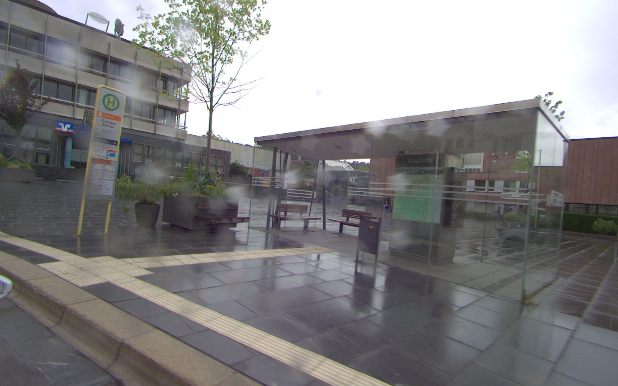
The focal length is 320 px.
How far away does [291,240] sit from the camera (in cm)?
853

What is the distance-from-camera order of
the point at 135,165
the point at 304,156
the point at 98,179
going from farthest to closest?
1. the point at 135,165
2. the point at 304,156
3. the point at 98,179

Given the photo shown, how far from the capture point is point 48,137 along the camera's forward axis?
2674 cm

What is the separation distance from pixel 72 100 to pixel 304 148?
33577 millimetres

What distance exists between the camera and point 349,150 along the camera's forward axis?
8.49 m

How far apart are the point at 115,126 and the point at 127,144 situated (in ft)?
92.7

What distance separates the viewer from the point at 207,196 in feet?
28.6

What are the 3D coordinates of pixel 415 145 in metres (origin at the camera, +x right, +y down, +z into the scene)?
(2.35, -1.21, 7.11)

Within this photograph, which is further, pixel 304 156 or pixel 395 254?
pixel 304 156

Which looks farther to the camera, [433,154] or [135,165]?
[135,165]

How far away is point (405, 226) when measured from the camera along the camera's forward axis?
7497mm

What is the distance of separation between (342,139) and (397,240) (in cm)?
271

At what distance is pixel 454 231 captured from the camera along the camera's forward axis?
24.2ft

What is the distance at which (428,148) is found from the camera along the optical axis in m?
7.10

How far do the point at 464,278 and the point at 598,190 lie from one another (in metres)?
37.9

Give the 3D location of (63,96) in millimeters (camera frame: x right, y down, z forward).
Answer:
(-27080, -11100, 34824)

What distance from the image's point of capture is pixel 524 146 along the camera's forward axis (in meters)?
6.57

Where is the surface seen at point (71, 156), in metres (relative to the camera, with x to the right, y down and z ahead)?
(-21.57, -3.95, 28.74)

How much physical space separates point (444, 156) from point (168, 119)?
3856cm

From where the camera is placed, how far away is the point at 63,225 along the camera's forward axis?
24.4ft

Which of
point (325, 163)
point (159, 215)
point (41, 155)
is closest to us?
point (159, 215)

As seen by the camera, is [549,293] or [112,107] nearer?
[549,293]

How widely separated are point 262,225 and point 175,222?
10.3ft
